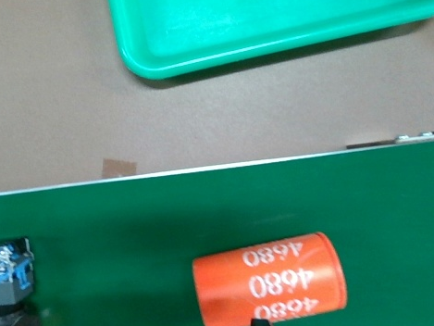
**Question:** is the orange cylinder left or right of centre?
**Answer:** Right.

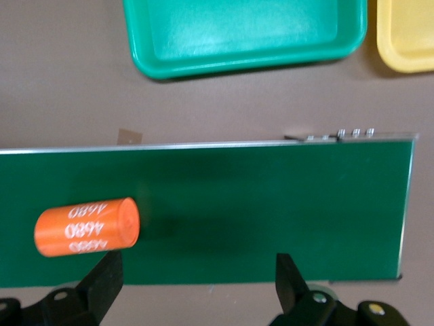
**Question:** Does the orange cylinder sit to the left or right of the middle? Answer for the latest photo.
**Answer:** Left.

